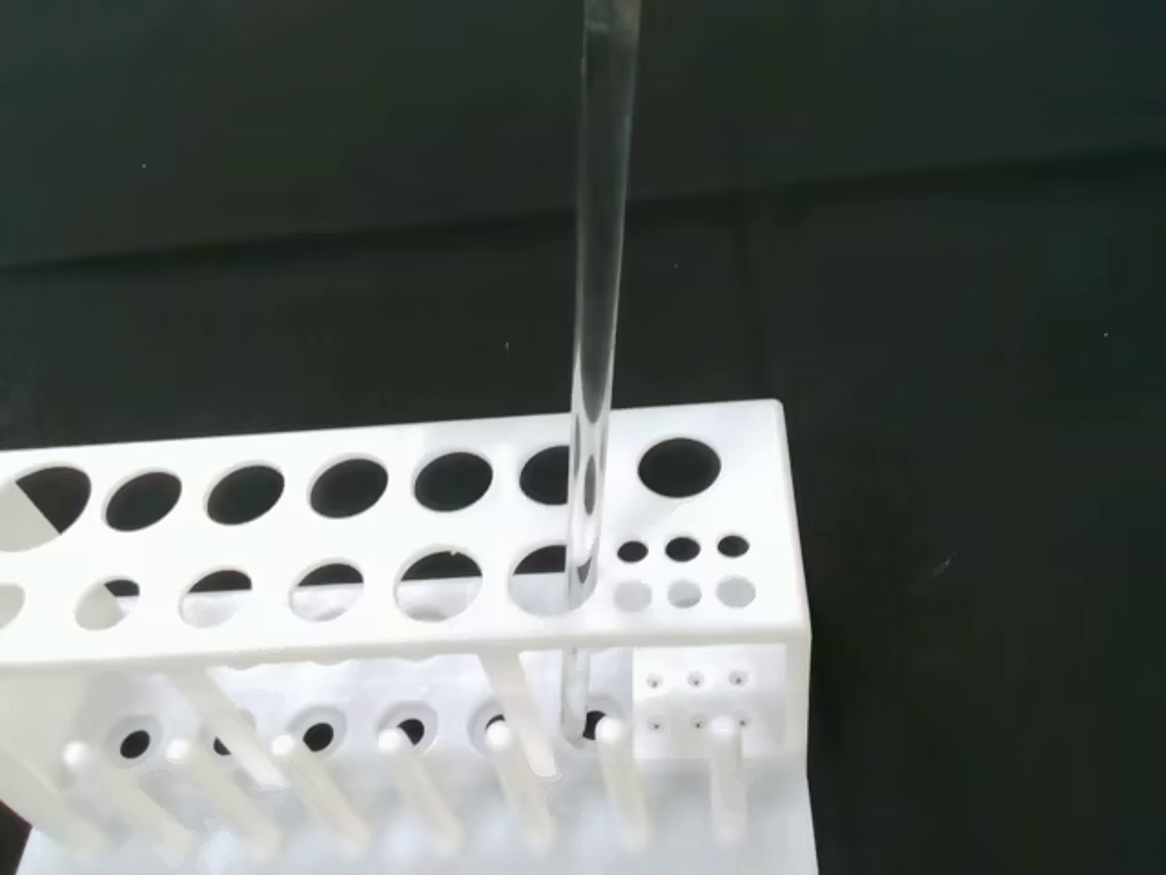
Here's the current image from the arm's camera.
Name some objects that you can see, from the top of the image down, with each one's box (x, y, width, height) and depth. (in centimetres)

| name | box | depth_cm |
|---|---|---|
| clear glass rod | [561, 0, 80, 740] | 16.1 |
| white plastic test tube rack | [0, 401, 816, 474] | 26.8 |

